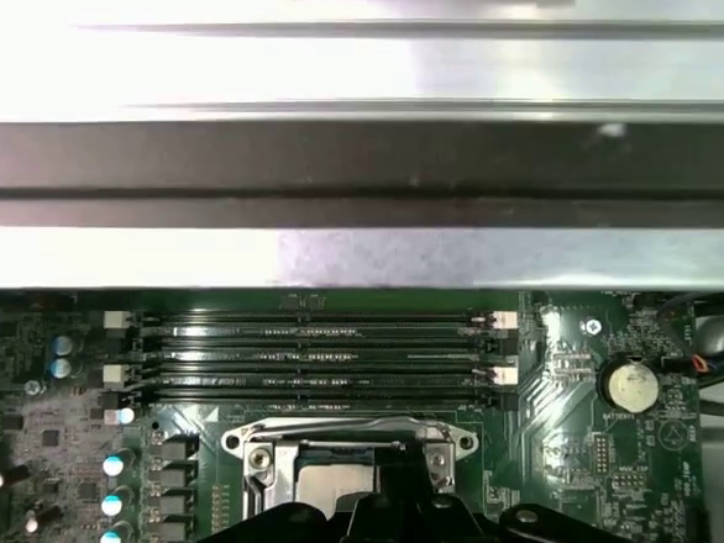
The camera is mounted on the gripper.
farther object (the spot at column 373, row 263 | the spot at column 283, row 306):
spot at column 283, row 306
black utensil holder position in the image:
no black utensil holder in view
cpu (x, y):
column 326, row 479
